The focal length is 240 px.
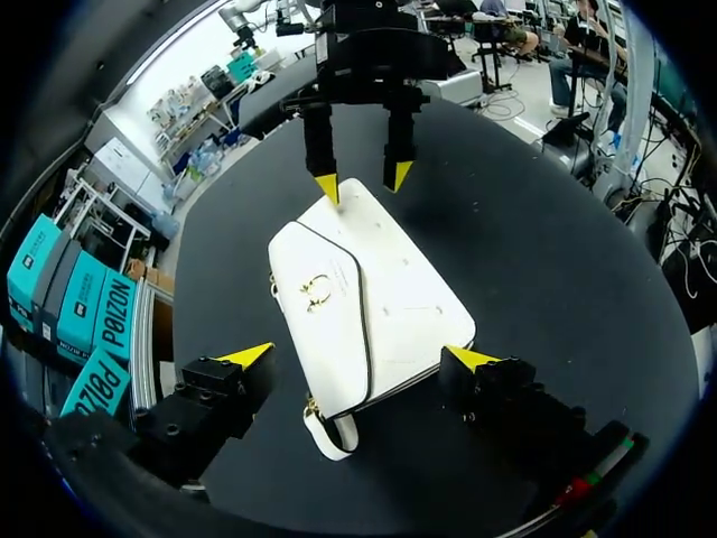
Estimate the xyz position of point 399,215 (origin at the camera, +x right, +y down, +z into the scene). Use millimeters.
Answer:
(49, -61, 276)

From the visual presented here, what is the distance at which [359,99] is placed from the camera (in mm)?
157

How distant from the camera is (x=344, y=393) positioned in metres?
0.159

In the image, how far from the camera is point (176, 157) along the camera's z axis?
2.932 meters

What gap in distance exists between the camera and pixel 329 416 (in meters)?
0.155

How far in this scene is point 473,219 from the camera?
0.236 m

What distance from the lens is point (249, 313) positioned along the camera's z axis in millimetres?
300

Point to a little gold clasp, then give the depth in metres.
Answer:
[315, 294], 0.209 metres

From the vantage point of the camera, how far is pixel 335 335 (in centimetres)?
18.3

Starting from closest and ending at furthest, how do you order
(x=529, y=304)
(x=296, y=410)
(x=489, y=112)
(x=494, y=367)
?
(x=494, y=367) < (x=529, y=304) < (x=296, y=410) < (x=489, y=112)

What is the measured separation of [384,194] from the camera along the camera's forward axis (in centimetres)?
30.0

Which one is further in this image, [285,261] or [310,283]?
[285,261]

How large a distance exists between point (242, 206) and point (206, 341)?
0.276 m

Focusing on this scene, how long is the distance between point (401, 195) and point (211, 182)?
3.356m

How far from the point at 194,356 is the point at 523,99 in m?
2.475

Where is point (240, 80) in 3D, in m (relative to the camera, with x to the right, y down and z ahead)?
(-1.927, -3.064, 2.608)

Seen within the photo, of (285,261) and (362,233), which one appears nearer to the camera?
(362,233)

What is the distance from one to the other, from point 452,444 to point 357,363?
0.115 m
